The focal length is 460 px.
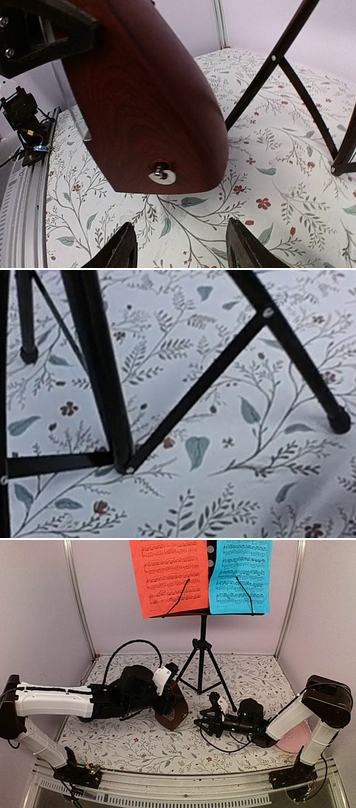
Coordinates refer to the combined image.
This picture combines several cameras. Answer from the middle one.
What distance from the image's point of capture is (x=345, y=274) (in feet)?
1.77

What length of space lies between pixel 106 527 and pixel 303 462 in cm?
16.3

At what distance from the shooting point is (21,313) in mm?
359

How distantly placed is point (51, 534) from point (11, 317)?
0.30 m

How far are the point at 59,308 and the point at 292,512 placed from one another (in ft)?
1.16

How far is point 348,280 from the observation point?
53.1 centimetres

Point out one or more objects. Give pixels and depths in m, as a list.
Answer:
- tripod legs (83, 309): 0.234 m

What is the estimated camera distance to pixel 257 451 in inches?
14.34

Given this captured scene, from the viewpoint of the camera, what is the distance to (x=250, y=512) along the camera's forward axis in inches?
12.88

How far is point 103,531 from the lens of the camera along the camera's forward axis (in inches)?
12.72

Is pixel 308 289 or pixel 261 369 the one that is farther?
pixel 308 289

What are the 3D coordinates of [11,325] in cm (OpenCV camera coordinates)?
(-19.4, -9.4, 50.6)

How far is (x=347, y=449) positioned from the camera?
1.182 feet

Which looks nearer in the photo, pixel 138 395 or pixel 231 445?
pixel 231 445

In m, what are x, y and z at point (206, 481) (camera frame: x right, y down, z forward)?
(0.022, 0.059, 0.348)

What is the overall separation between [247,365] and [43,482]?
216 mm

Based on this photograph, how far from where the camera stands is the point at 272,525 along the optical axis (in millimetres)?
319
